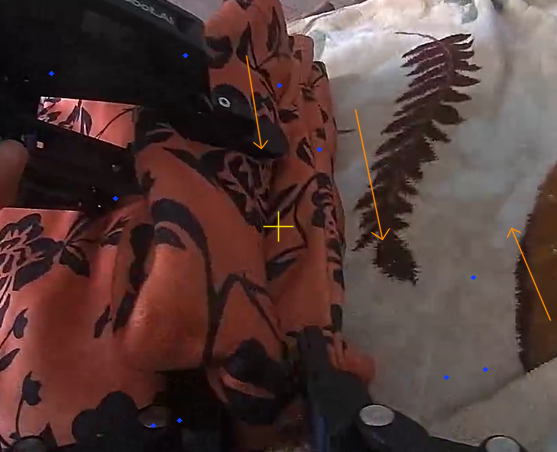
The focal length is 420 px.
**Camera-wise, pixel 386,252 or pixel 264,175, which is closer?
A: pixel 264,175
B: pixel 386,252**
A

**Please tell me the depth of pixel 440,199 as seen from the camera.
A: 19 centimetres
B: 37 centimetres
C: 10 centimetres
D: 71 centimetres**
A

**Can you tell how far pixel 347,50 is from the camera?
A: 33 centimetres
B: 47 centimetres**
A

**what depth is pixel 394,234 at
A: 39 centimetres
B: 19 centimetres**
B

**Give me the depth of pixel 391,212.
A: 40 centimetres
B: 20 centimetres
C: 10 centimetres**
B

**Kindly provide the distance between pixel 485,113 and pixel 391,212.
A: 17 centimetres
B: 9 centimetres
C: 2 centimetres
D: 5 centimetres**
B

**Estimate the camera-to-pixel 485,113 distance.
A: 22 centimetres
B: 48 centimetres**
A

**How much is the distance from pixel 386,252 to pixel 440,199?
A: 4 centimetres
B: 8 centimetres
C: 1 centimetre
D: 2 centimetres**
A

